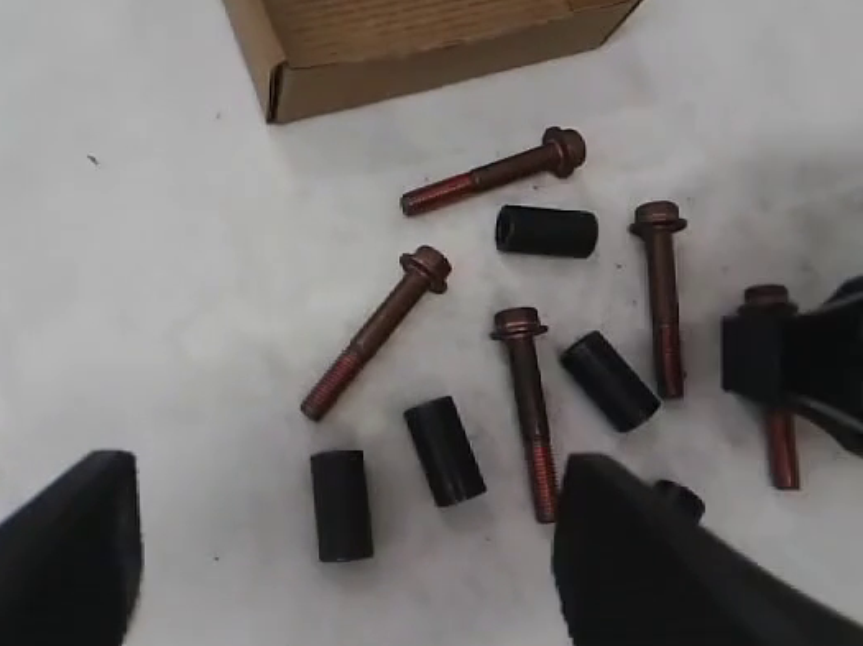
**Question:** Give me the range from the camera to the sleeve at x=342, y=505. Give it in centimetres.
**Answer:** 25.6 cm

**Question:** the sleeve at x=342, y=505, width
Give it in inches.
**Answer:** 0.7 in

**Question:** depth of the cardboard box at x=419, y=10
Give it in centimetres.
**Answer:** 32.8 cm

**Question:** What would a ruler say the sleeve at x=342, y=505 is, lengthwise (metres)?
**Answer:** 0.034 m

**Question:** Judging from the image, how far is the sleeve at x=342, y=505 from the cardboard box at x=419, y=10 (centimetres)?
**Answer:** 19.7 cm

